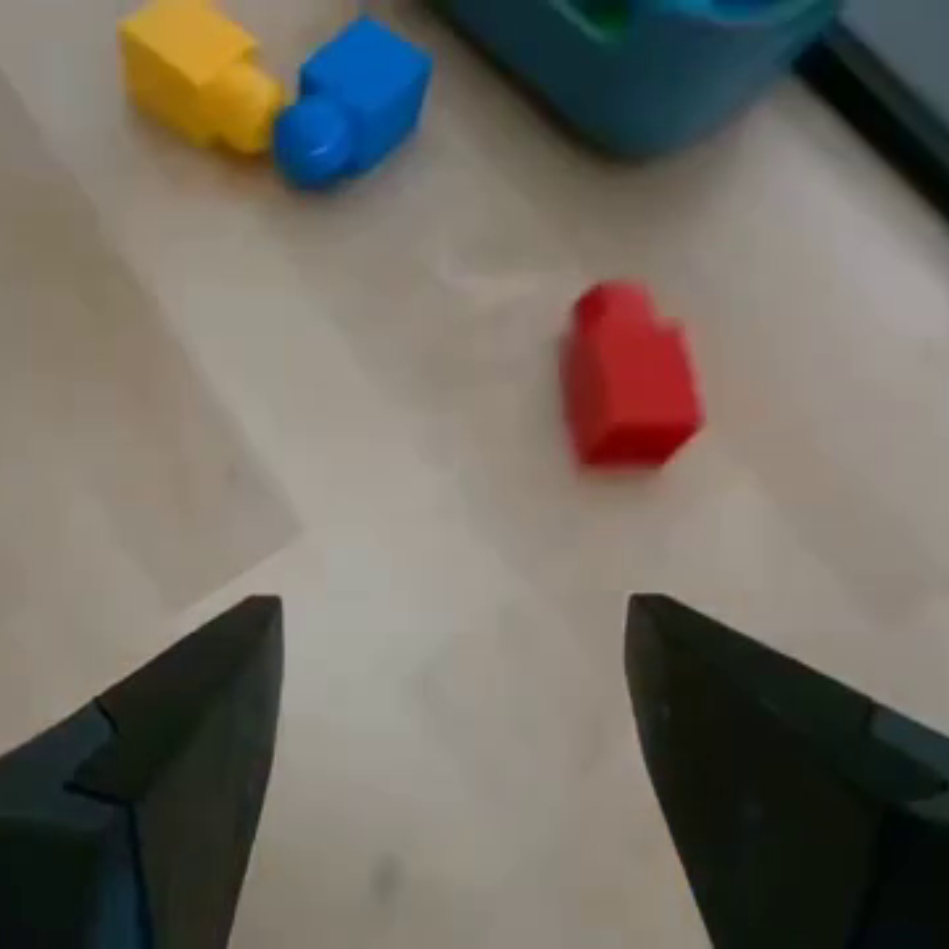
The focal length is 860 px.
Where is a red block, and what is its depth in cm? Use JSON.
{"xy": [628, 380], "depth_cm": 26.2}
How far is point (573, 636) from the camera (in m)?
0.26
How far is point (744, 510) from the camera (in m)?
0.29
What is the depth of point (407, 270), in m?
0.31
